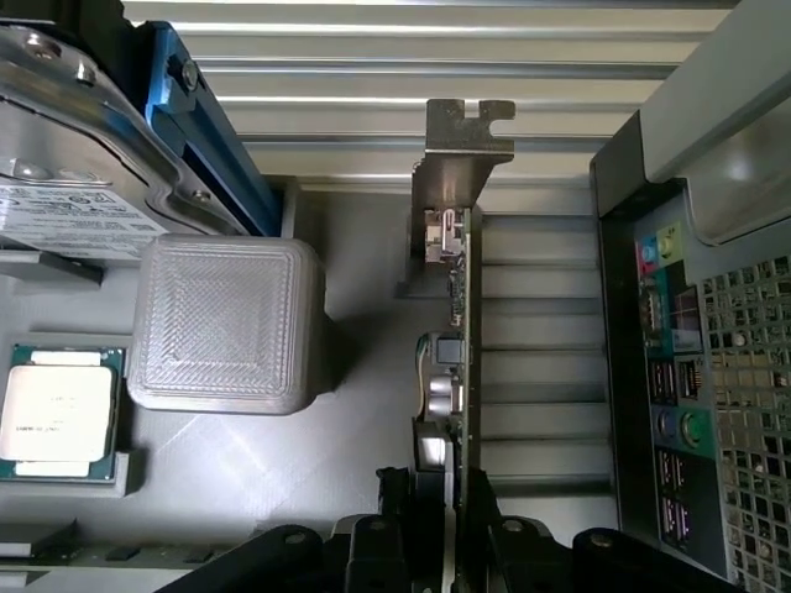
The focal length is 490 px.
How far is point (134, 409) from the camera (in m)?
0.21
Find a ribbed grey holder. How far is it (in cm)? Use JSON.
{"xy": [544, 358], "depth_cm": 22.1}
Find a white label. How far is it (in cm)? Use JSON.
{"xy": [74, 211], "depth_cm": 13.9}
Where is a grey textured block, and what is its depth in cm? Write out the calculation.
Position in the image: (221, 320)
Endpoints: (134, 321), (322, 327)
Apparent span = √((322 - 134)² + (327 - 321)²) = 188 px
Actual span ≈ 3.0 cm
Distance from the camera = focal length × actual span / apparent span = 490 × 3.0 / 188 = 7.8 cm
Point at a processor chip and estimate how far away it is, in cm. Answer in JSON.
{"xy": [57, 414], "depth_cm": 19.4}
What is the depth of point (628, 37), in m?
0.25
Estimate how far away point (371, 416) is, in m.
0.21
